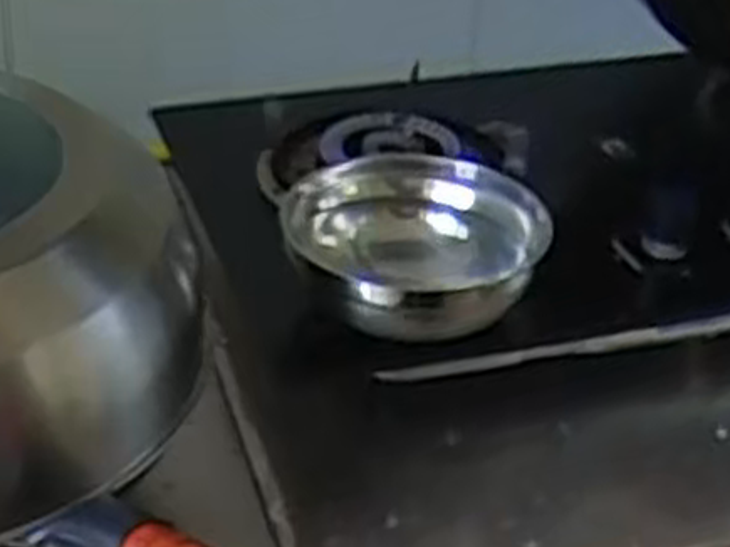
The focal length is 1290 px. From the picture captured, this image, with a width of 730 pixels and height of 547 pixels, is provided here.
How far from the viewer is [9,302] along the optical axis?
0.59 meters

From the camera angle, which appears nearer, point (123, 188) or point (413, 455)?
point (123, 188)

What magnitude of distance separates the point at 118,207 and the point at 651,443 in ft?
1.51

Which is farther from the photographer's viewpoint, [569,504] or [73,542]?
[569,504]

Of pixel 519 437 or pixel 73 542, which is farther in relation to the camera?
pixel 519 437

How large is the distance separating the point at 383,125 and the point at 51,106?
36.2 centimetres

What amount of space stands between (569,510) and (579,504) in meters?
0.01

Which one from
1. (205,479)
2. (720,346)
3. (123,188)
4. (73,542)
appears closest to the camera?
(73,542)

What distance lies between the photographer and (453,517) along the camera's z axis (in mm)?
880

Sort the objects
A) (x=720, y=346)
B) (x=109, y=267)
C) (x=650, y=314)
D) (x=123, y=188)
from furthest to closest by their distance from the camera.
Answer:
(x=720, y=346) > (x=650, y=314) > (x=123, y=188) > (x=109, y=267)

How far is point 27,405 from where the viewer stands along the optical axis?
0.59m

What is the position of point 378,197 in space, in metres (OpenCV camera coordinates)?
(0.009, -0.053, 0.895)

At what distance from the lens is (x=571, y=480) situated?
0.90 metres

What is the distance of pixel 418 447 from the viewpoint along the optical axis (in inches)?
35.30

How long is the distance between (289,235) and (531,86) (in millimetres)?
462

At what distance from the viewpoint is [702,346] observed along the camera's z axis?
3.341 feet

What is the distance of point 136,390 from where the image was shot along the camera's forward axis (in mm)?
661

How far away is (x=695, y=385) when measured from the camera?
1016mm

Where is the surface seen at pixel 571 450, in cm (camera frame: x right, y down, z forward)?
(15.0, 12.9, 94.6)

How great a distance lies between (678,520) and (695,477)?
0.157 feet

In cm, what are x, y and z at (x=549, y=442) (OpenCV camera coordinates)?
(13.6, 12.5, 95.9)

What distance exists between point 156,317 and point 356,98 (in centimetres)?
51.2

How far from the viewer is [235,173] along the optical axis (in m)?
1.15
